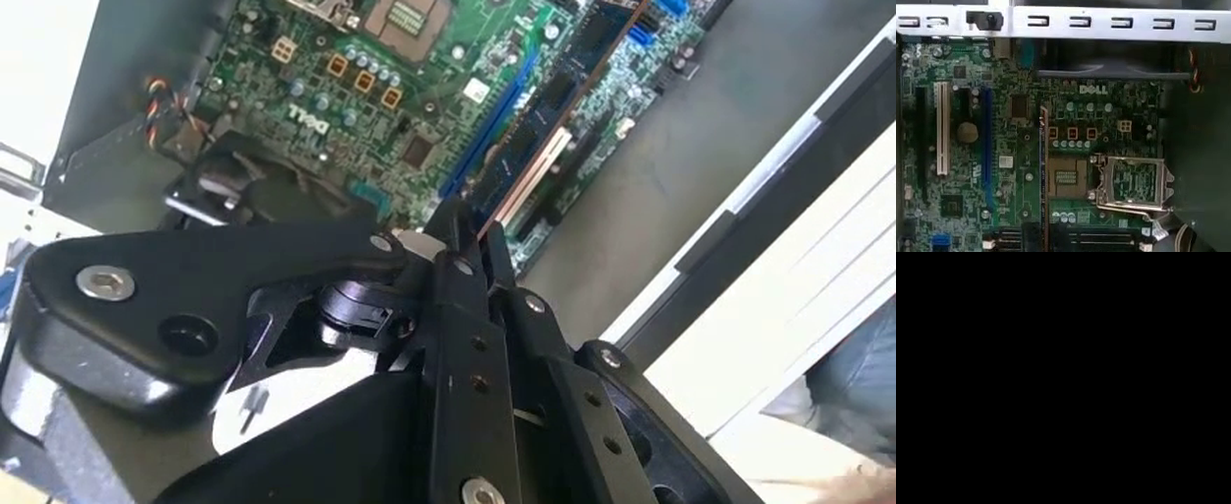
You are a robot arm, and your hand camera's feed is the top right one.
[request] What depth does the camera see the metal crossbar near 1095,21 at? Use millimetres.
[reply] 209 millimetres
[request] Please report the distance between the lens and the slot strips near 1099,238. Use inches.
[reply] 15.1 inches
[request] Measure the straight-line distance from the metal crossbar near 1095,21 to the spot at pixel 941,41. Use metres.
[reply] 0.194 metres
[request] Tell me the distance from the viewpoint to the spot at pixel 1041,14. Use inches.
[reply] 8.1 inches
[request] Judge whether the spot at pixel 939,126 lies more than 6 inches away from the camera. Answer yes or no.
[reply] yes
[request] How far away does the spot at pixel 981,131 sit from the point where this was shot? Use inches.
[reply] 14.3 inches
